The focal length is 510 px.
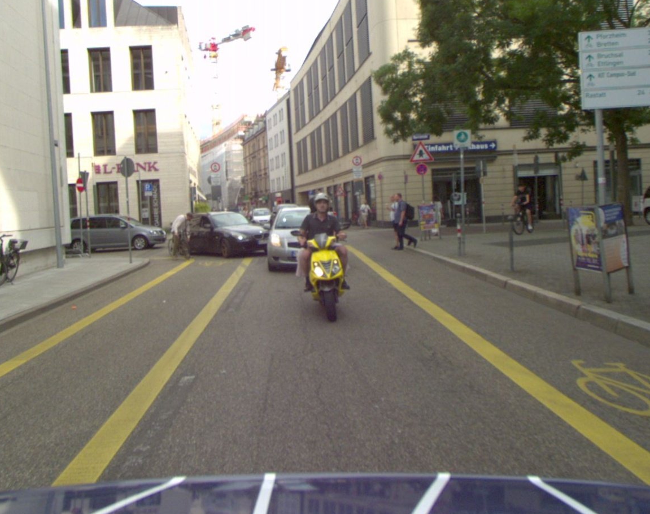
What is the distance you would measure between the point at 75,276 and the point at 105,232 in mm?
8679

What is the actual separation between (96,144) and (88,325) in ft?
78.0

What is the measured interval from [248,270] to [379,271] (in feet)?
11.1

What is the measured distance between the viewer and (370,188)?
120ft

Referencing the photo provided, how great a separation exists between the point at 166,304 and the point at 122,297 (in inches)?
63.0

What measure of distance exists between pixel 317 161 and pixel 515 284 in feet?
163

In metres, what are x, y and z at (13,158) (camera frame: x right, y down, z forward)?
(-7.60, -2.38, 11.52)

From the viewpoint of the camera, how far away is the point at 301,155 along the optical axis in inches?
2547

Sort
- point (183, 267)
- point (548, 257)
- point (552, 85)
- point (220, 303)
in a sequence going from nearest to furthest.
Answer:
point (220, 303)
point (548, 257)
point (183, 267)
point (552, 85)

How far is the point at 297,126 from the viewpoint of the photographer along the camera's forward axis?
215ft

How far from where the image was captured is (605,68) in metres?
6.78

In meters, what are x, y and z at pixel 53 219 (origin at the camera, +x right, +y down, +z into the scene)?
(-7.84, -1.05, 13.88)

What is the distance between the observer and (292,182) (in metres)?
70.7

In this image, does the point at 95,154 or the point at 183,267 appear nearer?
the point at 183,267

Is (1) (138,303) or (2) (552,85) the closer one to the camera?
(1) (138,303)

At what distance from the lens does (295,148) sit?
67.5 metres

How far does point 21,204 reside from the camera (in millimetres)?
11915

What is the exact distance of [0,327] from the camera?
7.50m

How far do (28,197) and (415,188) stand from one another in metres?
22.7

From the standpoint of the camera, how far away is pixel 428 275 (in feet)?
39.2

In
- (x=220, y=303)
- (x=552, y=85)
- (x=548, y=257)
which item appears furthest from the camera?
(x=552, y=85)

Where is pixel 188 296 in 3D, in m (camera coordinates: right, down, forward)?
(-2.80, 0.76, 10.09)

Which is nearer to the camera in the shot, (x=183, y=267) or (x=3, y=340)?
(x=3, y=340)
